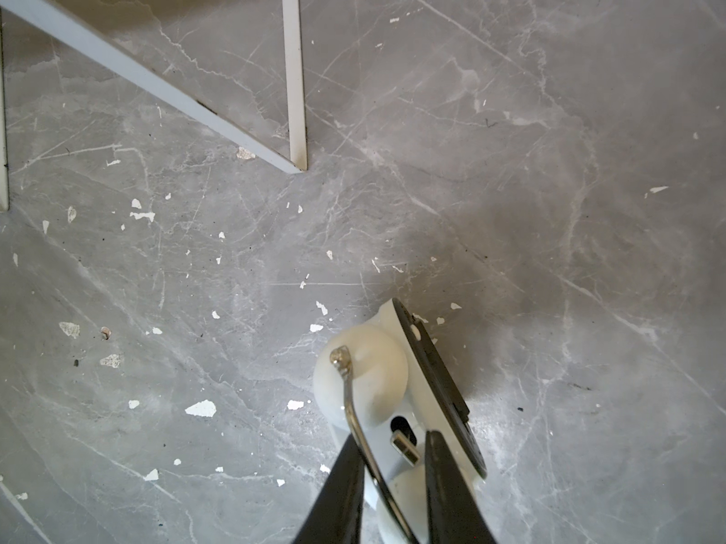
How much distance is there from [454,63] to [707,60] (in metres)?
0.14

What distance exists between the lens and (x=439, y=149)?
0.636ft

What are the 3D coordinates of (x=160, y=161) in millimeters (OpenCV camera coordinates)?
(-156, -80, 253)

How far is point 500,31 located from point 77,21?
202 mm

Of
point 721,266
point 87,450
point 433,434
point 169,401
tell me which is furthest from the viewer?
point 87,450

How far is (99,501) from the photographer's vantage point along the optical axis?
268 mm

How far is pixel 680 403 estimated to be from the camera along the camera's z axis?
0.16 m

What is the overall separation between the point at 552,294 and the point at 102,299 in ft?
1.11

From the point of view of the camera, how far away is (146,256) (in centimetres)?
25.6

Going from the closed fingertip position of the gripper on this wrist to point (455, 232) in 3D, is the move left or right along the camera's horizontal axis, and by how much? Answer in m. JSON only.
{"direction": "right", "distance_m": 0.051}

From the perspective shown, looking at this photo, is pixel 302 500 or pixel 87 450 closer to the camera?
pixel 302 500

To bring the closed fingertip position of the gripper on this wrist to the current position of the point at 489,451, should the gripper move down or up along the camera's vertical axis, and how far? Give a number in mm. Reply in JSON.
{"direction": "down", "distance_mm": 53}

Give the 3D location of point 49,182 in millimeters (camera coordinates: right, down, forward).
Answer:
(-263, -70, 283)

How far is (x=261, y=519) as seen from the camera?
0.23 meters

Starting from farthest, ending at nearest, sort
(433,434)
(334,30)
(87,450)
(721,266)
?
(87,450) > (334,30) > (721,266) > (433,434)

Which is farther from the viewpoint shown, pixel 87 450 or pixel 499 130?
pixel 87 450

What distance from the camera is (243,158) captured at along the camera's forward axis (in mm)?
233

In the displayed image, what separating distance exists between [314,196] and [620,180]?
18.9cm

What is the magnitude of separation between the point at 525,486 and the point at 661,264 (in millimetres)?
146

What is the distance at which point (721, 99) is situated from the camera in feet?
0.50

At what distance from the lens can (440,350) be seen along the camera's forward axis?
19.3 cm

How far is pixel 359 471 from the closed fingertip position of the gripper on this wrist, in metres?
0.01

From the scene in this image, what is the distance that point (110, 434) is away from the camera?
0.27 metres

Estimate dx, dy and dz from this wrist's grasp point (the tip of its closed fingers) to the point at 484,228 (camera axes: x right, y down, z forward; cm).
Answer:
(6.8, -7.7, 9.2)

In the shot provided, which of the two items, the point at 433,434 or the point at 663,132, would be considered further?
the point at 663,132

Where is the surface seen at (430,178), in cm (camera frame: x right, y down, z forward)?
(4.5, -5.6, 19.5)

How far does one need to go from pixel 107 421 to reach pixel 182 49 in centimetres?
28.1
